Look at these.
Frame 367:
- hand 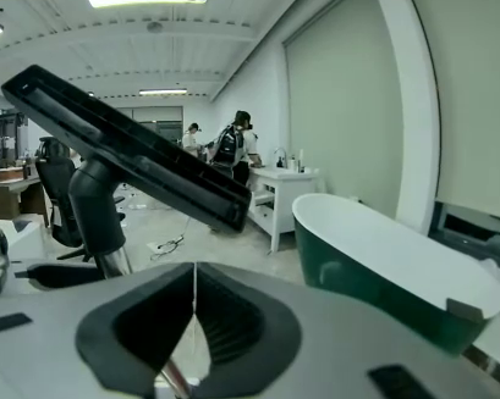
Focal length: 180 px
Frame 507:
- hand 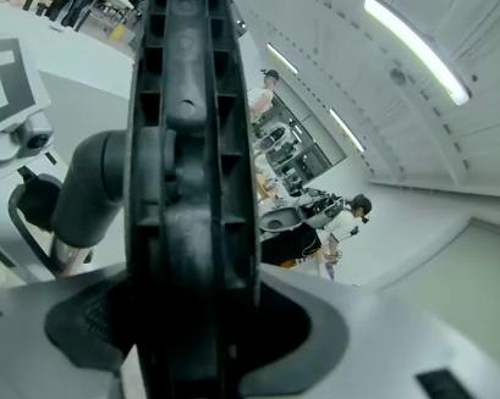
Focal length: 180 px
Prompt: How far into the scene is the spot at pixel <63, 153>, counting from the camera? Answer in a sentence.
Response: From the lens, the spot at pixel <63, 153> is about 79.8 cm away.

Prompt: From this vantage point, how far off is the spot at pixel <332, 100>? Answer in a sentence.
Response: In camera coordinates, the spot at pixel <332, 100> has a depth of 423.6 cm.

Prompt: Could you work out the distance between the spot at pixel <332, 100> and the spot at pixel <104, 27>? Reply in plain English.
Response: Straight-line distance, the spot at pixel <332, 100> to the spot at pixel <104, 27>: 567.3 cm.

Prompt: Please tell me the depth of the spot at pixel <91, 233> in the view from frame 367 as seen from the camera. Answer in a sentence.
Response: Along the camera's viewing axis, the spot at pixel <91, 233> in the view from frame 367 is 12.0 cm out.

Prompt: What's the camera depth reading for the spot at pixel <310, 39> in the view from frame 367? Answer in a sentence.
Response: Looking through the camera, the spot at pixel <310, 39> in the view from frame 367 is about 178.0 cm away.

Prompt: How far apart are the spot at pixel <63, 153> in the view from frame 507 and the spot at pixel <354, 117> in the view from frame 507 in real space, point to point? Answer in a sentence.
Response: In the real scene, the spot at pixel <63, 153> in the view from frame 507 and the spot at pixel <354, 117> in the view from frame 507 are separated by 508.8 cm, point to point.

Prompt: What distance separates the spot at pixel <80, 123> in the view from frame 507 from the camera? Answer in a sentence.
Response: By my estimate, the spot at pixel <80, 123> in the view from frame 507 is 72.6 cm from the camera.

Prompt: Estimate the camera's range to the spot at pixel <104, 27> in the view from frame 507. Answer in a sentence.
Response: The camera is separated from the spot at pixel <104, 27> in the view from frame 507 by 206.2 cm.

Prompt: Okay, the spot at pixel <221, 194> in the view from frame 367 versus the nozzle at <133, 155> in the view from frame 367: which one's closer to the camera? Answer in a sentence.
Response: For the spot at pixel <221, 194> in the view from frame 367 versus the nozzle at <133, 155> in the view from frame 367, closer to the camera is the nozzle at <133, 155> in the view from frame 367.

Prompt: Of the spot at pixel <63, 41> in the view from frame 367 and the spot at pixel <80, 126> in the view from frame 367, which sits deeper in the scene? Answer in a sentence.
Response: As for the spot at pixel <63, 41> in the view from frame 367 and the spot at pixel <80, 126> in the view from frame 367, the farther away is the spot at pixel <63, 41> in the view from frame 367.

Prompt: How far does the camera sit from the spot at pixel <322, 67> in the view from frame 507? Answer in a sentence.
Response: The spot at pixel <322, 67> in the view from frame 507 has a depth from the camera of 347.5 cm.

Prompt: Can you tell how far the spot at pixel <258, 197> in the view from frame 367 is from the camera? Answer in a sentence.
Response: Seen from the camera, the spot at pixel <258, 197> in the view from frame 367 lies at a depth of 181.5 cm.

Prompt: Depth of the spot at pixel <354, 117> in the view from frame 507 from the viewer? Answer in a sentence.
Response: From where the picture was taken, the spot at pixel <354, 117> in the view from frame 507 is about 396.5 cm away.

